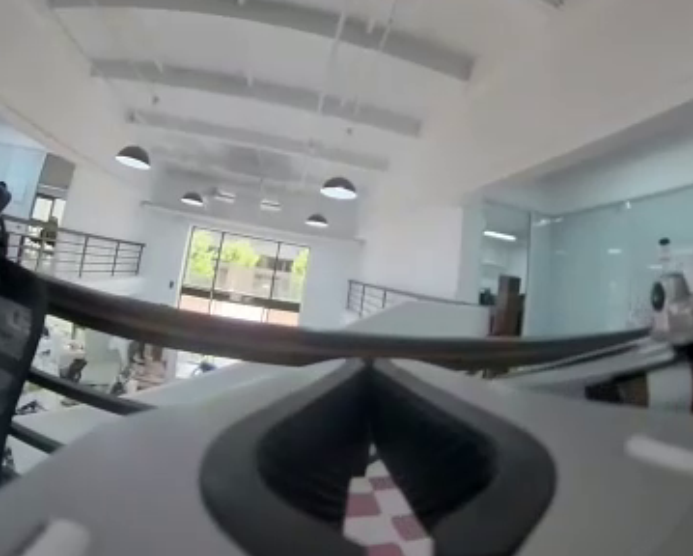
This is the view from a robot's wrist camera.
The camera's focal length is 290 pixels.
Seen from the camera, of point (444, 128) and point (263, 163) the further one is point (263, 163).
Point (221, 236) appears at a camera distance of 5.77 meters.
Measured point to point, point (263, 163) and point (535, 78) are 5.06 meters apart.
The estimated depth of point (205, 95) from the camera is 3.72 meters.
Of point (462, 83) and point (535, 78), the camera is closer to point (535, 78).
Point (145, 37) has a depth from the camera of 2.56 meters.
